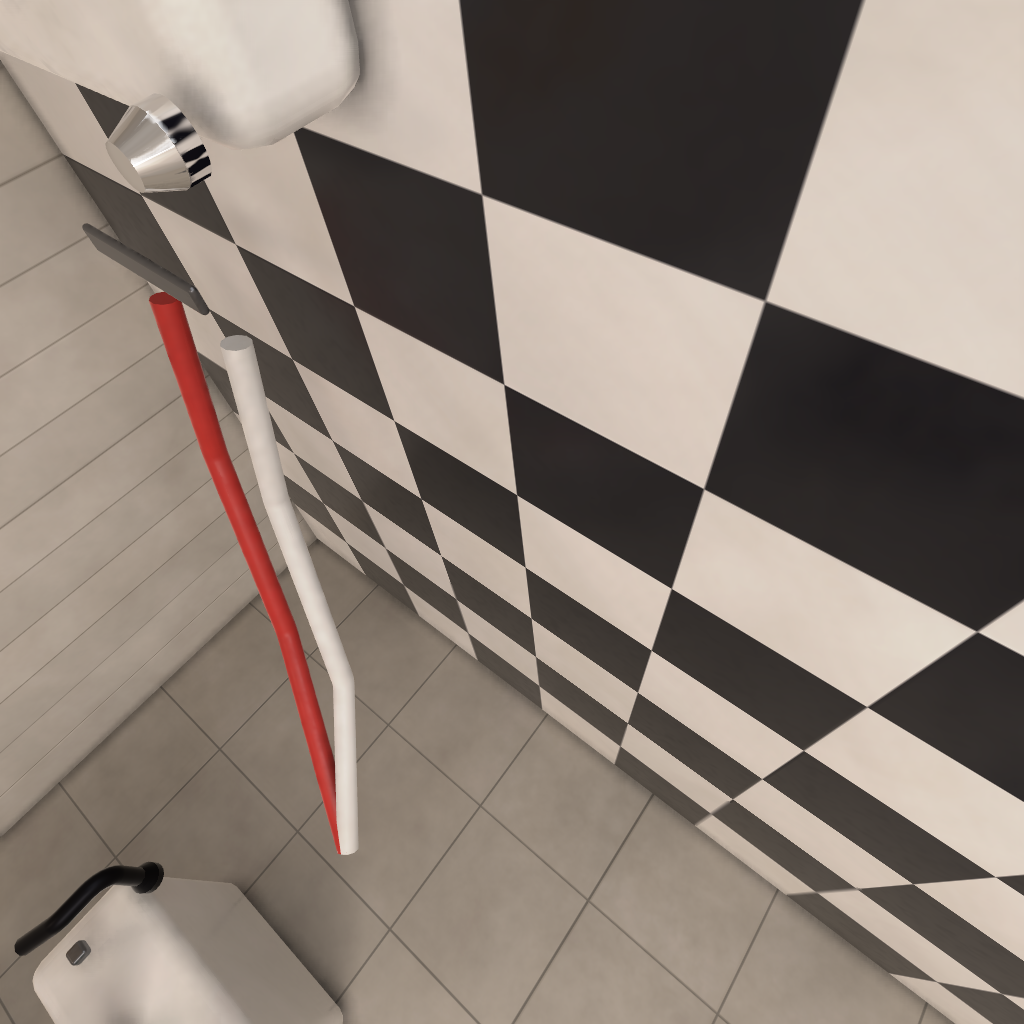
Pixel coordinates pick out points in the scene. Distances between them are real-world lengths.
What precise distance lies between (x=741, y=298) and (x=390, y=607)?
6.496ft

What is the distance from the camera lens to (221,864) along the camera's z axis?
6.098 ft

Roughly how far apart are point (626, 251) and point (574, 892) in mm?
1797

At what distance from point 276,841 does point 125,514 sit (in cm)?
107.6

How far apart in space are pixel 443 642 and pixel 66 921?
123.1cm

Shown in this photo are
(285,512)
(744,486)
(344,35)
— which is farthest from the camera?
(285,512)

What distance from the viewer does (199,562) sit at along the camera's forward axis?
2.041 meters

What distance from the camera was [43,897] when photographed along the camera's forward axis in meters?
1.845

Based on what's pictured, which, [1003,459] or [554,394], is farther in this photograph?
[554,394]

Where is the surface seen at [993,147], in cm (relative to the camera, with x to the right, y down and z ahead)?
(25.3, -19.2, 32.4)

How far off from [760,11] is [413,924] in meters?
2.053

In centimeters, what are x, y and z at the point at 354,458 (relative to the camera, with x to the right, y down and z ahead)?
(-36.1, -12.3, 141.3)

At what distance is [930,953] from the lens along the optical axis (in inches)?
50.69

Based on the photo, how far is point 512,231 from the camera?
58.9 centimetres

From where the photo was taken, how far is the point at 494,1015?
1.617 metres

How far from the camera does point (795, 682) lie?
0.850 meters

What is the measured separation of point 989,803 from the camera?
75.7 cm

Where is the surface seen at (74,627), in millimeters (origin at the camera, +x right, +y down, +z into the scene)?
(-1267, 334, 1782)

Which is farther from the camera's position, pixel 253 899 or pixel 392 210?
pixel 253 899

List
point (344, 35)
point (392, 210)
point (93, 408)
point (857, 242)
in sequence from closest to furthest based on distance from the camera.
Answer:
point (857, 242) → point (344, 35) → point (392, 210) → point (93, 408)

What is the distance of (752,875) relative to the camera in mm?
1744

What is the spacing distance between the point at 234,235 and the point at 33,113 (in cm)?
57.7

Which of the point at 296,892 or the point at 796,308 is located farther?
the point at 296,892
